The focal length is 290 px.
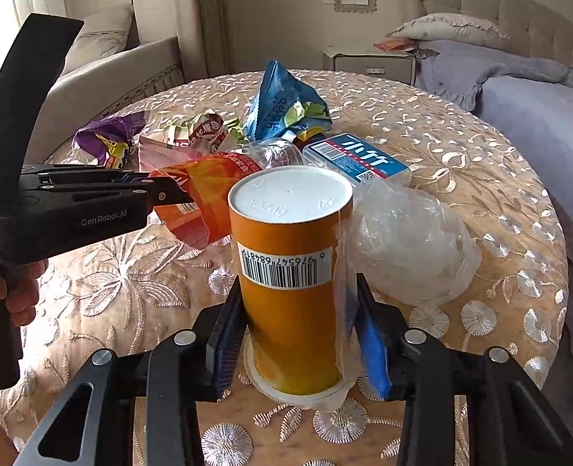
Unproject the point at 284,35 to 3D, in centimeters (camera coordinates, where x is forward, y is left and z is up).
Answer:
(143.9, 2.7, 118.0)

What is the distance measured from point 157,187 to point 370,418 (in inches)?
6.41

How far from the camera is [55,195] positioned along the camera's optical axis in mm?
100

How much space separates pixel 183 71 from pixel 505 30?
6.835 feet

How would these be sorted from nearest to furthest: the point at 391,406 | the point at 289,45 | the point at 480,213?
the point at 391,406 → the point at 480,213 → the point at 289,45

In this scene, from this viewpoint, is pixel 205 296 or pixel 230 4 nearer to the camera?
pixel 205 296

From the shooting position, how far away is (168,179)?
15.3cm

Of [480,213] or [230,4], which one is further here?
[230,4]

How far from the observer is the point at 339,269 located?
8.9cm

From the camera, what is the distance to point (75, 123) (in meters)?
0.49

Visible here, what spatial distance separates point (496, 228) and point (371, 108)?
262 millimetres

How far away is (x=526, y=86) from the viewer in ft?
2.27

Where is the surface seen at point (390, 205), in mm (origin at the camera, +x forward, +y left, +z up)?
(154, -58, 15)

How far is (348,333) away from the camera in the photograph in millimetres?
104

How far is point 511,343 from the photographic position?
0.386 ft

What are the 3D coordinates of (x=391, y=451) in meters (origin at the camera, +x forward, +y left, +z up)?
(0.094, -0.045, -0.098)

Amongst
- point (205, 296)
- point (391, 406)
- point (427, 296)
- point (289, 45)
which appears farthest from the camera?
point (289, 45)

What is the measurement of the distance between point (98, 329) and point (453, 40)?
1.69m

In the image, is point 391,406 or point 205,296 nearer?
point 391,406

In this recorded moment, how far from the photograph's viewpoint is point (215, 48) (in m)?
1.14

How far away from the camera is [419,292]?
14.2cm

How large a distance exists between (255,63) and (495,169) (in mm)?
1680

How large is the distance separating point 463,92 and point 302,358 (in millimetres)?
1197
